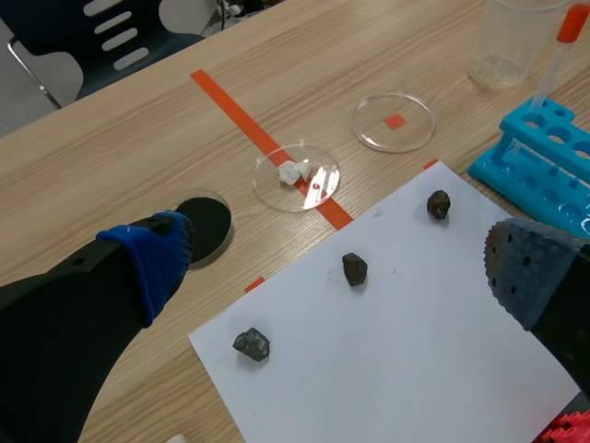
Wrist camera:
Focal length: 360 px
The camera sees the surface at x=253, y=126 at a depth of forty-three centimetres.
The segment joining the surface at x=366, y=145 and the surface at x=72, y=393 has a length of thirty-six centimetres.
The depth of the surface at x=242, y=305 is thirty-one centimetres.
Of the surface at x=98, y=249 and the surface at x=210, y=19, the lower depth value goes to the surface at x=98, y=249.
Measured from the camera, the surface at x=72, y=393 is seven centimetres away.
